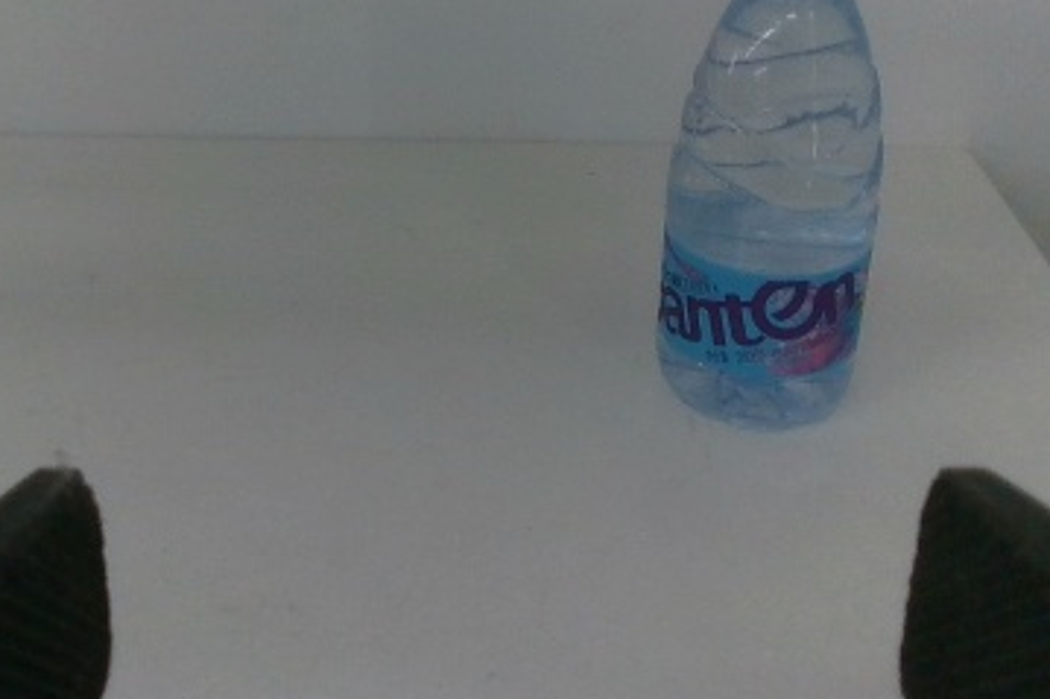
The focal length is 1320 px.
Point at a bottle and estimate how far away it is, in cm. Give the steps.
Position in the image: (773, 176)
Opposite edges: (673, 153), (880, 172)
Apparent span = √((880 − 673)² + (172 − 153)²) = 208 px
Real span ≈ 6.4 cm
Depth = focal length × real span ÷ apparent span = 1320 × 6.4 ÷ 208 = 40.6 cm
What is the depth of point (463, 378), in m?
0.473
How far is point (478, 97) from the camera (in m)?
0.642
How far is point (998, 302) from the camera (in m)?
0.519
